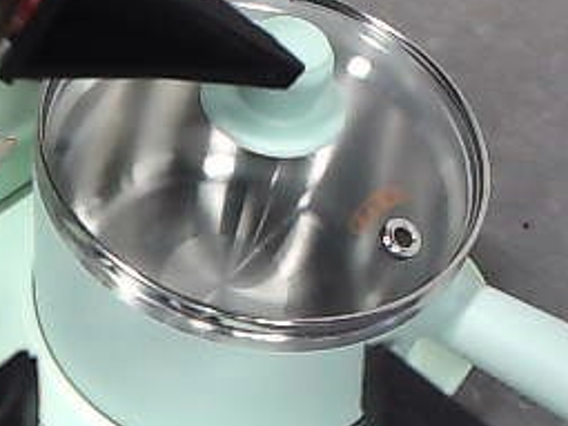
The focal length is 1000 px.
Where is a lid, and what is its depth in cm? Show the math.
Location: (297, 166)
Opposite edges: (38, 135), (486, 197)
Size in the image = √((486 - 38)² + (197 - 135)²) = 452 px
True size ≈ 15.2 cm
Distance from the camera = focal length × true size / size in the image = 1000 × 15.2 / 452 = 33.6 cm
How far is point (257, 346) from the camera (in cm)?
30.1
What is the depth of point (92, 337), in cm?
33.8
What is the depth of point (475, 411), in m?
0.452
